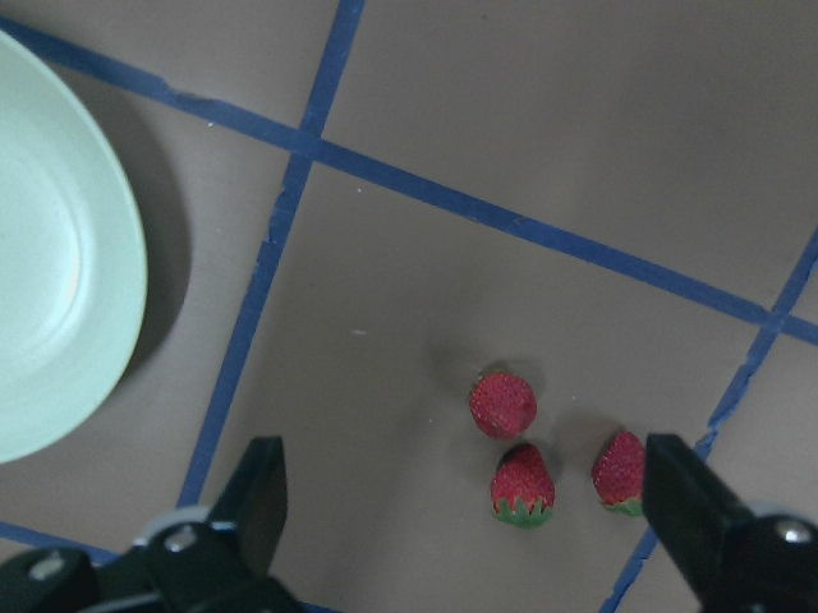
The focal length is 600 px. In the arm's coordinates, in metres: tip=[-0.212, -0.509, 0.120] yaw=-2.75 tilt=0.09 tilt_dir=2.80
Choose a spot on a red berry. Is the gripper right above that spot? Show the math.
Red berry: pixel (501, 401)
Where the gripper would land: (430, 314)
Offset right in the image ≈ 0.030 m
Offset up in the image ≈ -0.034 m
Image right, in the arm's axes = (cos(yaw), sin(yaw)) = (cos(-2.75), sin(-2.75)) = (-0.924, -0.382)
Image up, in the arm's axes = (-sin(yaw), cos(yaw)) = (0.382, -0.924)
Move = offset right × image right + offset up × image up = 0.030 × (-0.924, -0.382) + (-0.034) × (0.382, -0.924) = (-0.041, 0.020) m
Target = tip + move = (-0.212, -0.509) + (-0.041, 0.020) = (-0.253, -0.489) m
Distance to move = √((-0.041)² + 0.020²) = 0.046 m
Lined up (within 0.02 m)? 0.046 ≥ 0.02, so no
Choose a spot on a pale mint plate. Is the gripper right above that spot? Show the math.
Pale mint plate: pixel (72, 243)
Where the gripper would land: (430, 314)
Offset right in the image ≈ -0.156 m
Offset up in the image ≈ 0.039 m
Image right, in the arm's axes = (cos(yaw), sin(yaw)) = (cos(-2.75), sin(-2.75)) = (-0.924, -0.382)
Image up, in the arm's axes = (-sin(yaw), cos(yaw)) = (0.382, -0.924)
Move = offset right × image right + offset up × image up = -0.156 × (-0.924, -0.382) + 0.039 × (0.382, -0.924) = (0.159, 0.024) m
Target = tip + move = (-0.212, -0.509) + (0.159, 0.024) = (-0.053, -0.485) m
Distance to move = √(0.159² + 0.024²) = 0.161 m
Lined up (within 0.02 m)? 0.161 ≥ 0.02, so no
